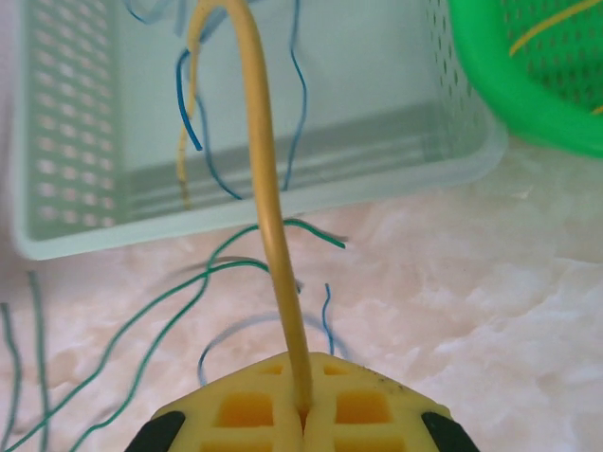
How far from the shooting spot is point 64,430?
0.278 meters

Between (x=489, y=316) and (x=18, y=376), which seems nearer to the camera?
(x=489, y=316)

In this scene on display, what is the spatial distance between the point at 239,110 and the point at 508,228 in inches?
7.67

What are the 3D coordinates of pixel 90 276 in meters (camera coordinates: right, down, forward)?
(-0.166, 0.040, 0.291)

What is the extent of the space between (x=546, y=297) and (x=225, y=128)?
23.2cm

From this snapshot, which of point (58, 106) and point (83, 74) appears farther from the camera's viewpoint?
point (83, 74)

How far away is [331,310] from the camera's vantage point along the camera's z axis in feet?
0.778

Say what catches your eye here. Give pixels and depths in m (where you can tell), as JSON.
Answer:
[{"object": "yellow cable", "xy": [269, 217]}, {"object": "teal basket", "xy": [65, 141], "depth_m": 0.243}]

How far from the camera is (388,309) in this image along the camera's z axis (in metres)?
0.228

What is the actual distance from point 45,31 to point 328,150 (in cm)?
20.1

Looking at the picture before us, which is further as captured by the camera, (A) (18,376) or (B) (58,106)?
(A) (18,376)

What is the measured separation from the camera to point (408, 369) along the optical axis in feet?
0.722

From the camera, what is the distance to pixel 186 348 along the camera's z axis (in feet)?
0.855

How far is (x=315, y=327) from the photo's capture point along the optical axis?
0.238m

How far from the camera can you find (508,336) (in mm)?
208

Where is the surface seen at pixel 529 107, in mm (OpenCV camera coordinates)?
(81, -42, 132)

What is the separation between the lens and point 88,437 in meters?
0.272

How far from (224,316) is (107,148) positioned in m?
0.152
